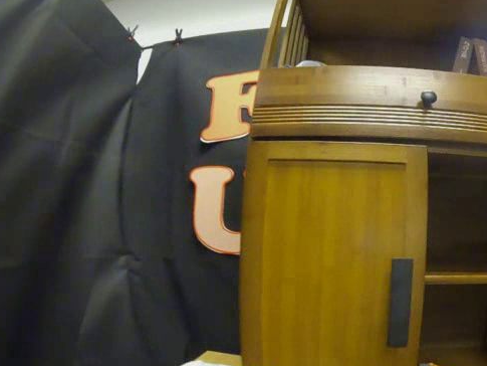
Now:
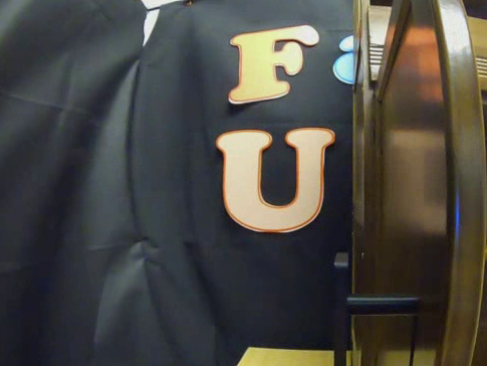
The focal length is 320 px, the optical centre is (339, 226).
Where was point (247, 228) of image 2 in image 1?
[210, 249]
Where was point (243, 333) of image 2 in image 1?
[209, 340]
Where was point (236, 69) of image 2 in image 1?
[209, 110]
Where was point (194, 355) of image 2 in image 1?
[164, 354]
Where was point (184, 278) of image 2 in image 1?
[159, 287]
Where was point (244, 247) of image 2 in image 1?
[210, 266]
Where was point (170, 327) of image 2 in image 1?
[145, 328]
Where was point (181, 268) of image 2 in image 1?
[157, 279]
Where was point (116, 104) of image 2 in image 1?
[112, 139]
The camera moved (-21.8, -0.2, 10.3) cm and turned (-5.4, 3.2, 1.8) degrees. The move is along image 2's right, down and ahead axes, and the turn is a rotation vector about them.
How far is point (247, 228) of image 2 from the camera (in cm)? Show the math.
Same point in image 1: (210, 249)
Lens distortion: too large to triangulate
Estimated depth ≈ 87.9 cm
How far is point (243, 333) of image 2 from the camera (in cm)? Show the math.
Same point in image 1: (209, 340)
Lens distortion: too large to triangulate
Estimated depth ≈ 91.1 cm
